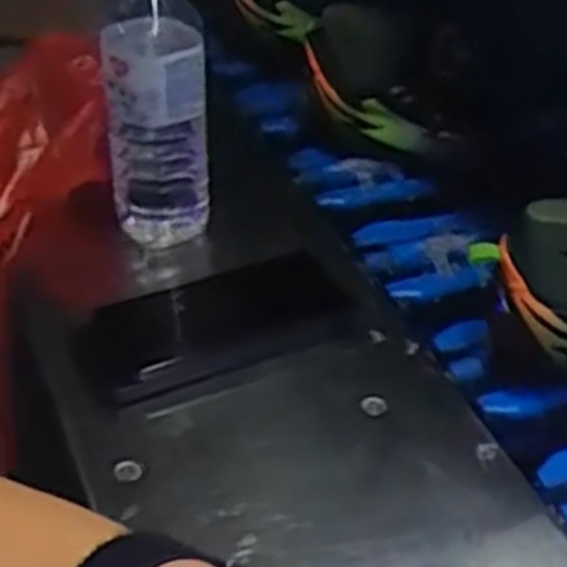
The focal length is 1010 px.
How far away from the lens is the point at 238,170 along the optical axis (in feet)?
2.979

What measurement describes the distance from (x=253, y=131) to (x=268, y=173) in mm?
86

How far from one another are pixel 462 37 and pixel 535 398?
0.379 m

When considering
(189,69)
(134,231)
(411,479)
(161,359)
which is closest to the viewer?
(411,479)

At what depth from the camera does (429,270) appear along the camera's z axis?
824 mm

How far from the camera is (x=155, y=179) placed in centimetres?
76.1

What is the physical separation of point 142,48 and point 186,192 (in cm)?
10.3

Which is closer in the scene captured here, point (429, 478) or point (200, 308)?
point (429, 478)

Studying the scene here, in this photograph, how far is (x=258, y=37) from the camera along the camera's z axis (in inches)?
43.16

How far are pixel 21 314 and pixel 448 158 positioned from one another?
398mm

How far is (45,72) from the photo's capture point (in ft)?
2.800

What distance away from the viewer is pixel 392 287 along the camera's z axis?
801 mm

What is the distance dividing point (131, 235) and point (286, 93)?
336 mm

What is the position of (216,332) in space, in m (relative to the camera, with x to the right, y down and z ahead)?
(-0.044, 0.033, 0.674)

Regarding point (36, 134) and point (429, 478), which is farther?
point (36, 134)

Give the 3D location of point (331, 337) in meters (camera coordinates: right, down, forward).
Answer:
(0.032, 0.036, 0.674)

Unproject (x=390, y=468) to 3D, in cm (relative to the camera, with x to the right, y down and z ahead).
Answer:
(6.3, 10.8, 58.5)

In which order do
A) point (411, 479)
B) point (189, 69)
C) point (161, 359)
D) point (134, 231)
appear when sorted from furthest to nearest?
point (134, 231), point (189, 69), point (161, 359), point (411, 479)

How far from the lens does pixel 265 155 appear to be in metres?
0.953

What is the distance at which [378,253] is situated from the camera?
0.830 metres

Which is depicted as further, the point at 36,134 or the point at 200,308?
the point at 36,134

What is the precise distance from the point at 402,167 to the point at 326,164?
0.229 ft

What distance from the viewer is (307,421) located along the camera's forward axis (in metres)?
0.618
